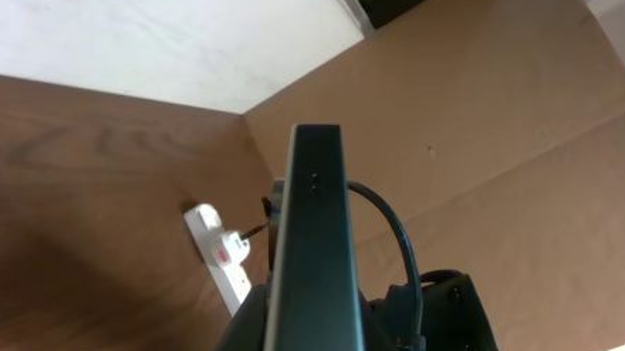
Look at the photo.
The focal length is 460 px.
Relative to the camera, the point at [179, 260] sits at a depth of 66.2 cm.
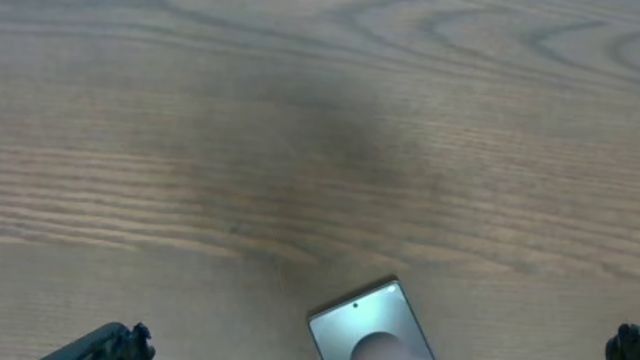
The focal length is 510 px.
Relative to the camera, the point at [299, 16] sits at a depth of 51.0 cm.
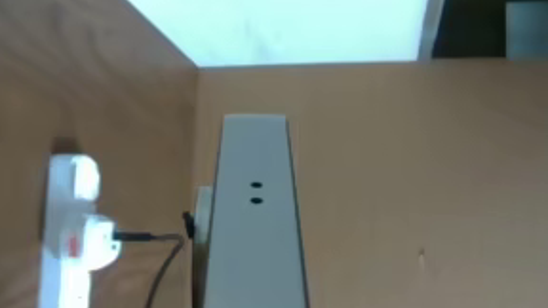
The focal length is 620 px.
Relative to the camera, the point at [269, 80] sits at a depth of 101.0 cm.
